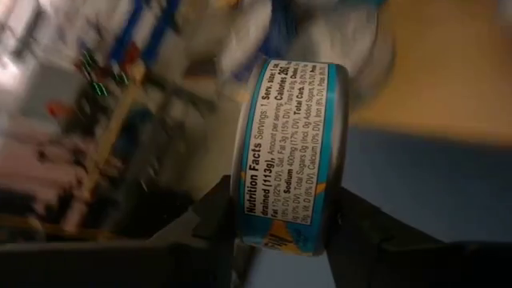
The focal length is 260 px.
<question>Before the grasp: does the flat round teal-sided tin fit within a 2 inches grip aperture?
Options: Yes | No</question>
<answer>Yes</answer>
<question>Please, the length of the flat round teal-sided tin?
Options: 1.2 inches | 2.5 inches</question>
<answer>2.5 inches</answer>
